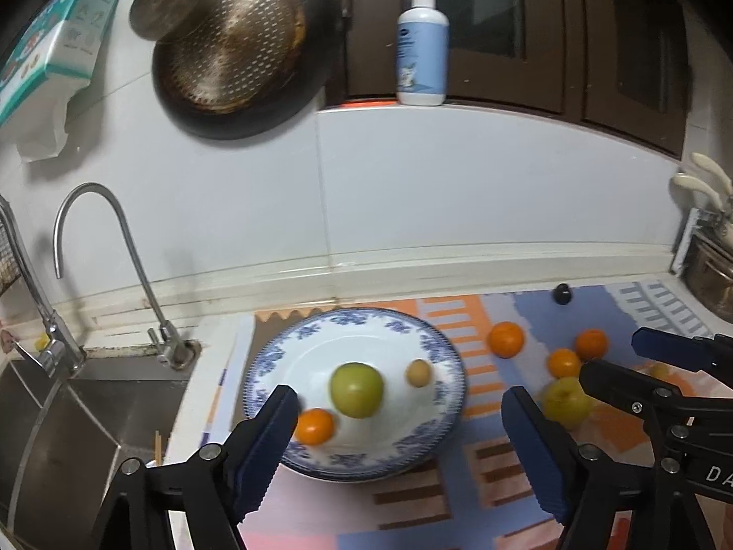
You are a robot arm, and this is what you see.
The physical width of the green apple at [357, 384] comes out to 2 inches.
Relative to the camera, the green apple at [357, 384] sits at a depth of 10 inches.
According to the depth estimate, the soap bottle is 11 inches from the camera.
